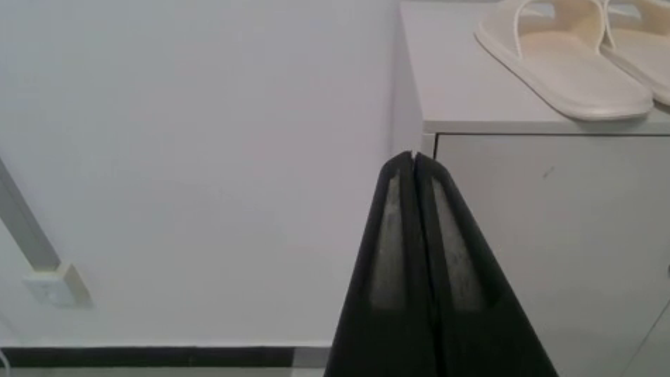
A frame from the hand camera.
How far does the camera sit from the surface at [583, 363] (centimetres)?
Roughly 42 centimetres.
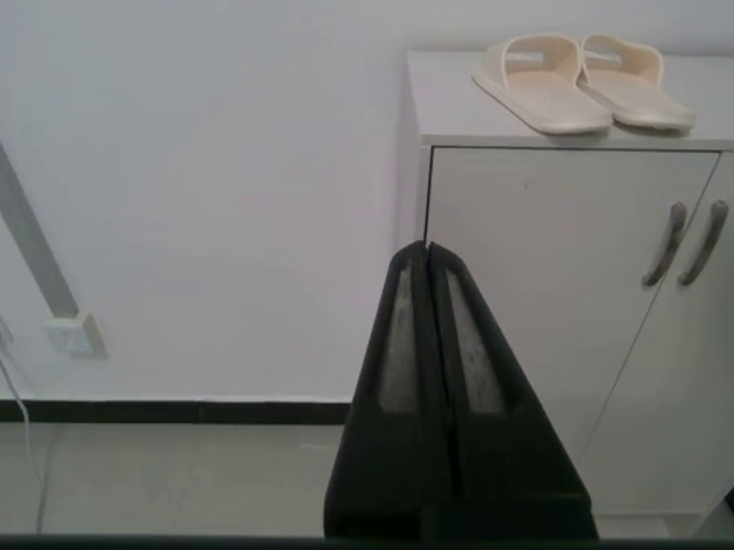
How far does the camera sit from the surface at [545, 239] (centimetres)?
Roughly 40 centimetres.
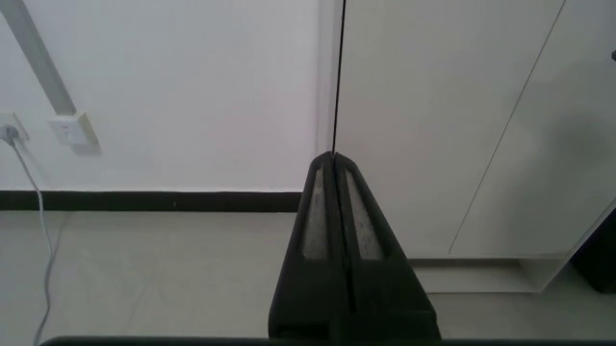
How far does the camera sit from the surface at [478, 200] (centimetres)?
Roughly 48 centimetres.
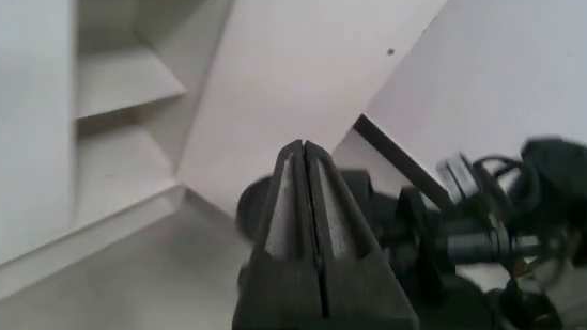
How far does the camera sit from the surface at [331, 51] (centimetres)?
Roughly 39 centimetres.
